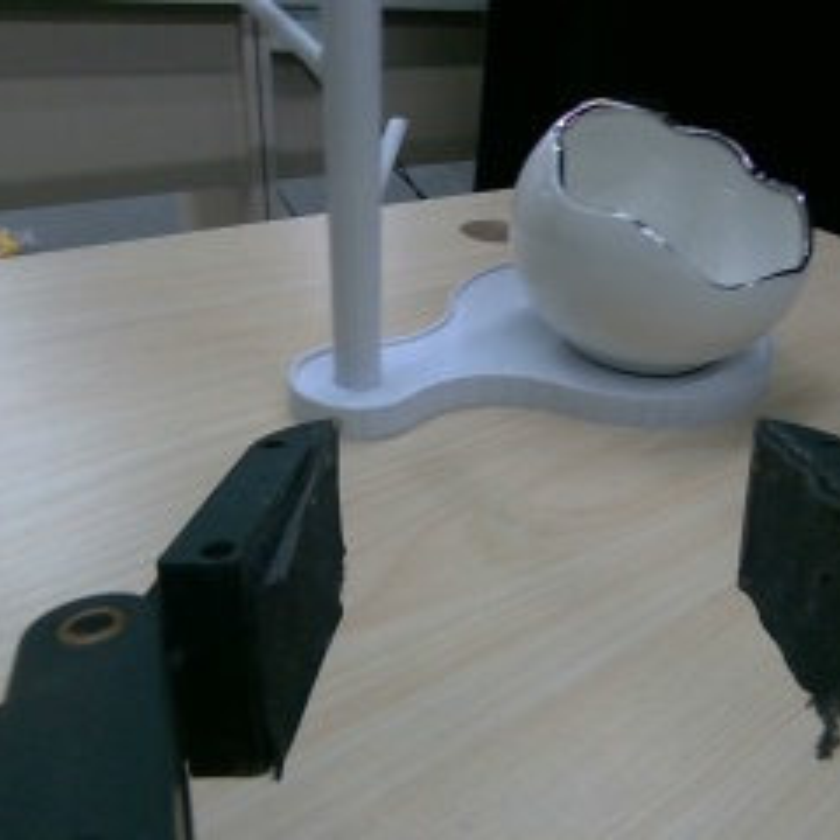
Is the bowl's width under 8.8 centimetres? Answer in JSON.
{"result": false}
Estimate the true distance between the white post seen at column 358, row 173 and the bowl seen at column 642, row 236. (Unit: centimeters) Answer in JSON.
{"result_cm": 10.8}
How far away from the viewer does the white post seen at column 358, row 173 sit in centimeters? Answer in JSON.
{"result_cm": 27.3}
